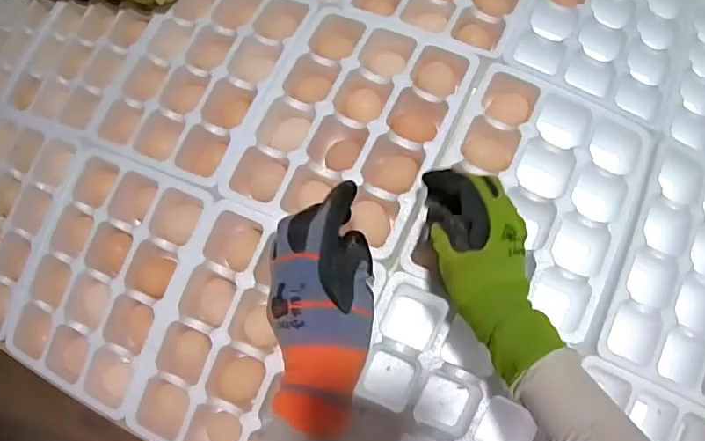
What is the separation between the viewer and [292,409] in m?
0.371

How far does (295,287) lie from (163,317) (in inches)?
7.26

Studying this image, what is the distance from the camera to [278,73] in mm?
545

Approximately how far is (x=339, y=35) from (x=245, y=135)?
6.36 inches

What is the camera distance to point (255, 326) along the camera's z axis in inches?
19.94

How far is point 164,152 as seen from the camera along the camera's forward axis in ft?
1.816

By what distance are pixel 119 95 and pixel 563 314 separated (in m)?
0.523

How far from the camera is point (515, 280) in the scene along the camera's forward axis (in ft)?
1.263

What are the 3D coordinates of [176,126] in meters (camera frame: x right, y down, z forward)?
(-0.188, -0.106, 0.555)

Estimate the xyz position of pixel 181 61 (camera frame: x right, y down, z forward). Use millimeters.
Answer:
(-190, -182, 564)

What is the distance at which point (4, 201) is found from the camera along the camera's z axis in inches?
21.35

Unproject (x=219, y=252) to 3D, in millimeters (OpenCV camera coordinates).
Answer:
(-135, 29, 538)

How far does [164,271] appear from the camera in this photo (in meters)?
0.535

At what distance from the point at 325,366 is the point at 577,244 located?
266 mm

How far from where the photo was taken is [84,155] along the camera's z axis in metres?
0.543

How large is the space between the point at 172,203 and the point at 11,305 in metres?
0.218

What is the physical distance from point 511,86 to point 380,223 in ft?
0.690

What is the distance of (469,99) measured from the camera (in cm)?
52.0
